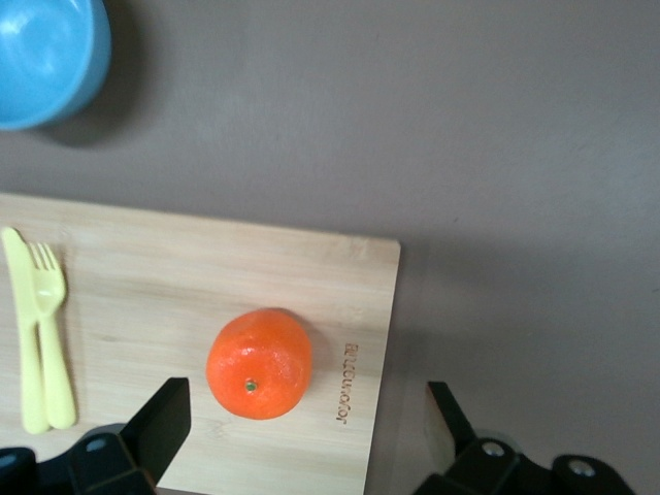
In this image, would the orange located at (260, 356) be right or left of the bamboo cutting board located at (159, 281)?

right

which way does the bamboo cutting board located at (159, 281) move in the image to get to the orange located at (260, 356), up or down?

down

